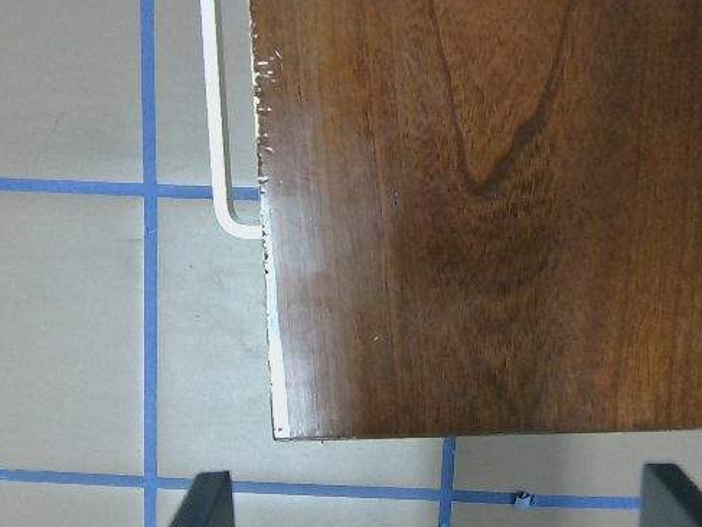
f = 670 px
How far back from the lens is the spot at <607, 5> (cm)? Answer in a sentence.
The spot at <607, 5> appears at a camera distance of 28.0 cm.

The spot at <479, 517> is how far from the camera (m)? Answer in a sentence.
In this image, the depth of the spot at <479, 517> is roughly 0.546 m.

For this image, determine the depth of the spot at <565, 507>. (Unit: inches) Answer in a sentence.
The distance from the camera to the spot at <565, 507> is 21.3 in.

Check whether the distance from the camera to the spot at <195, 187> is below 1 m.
Yep

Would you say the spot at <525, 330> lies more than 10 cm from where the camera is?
Yep

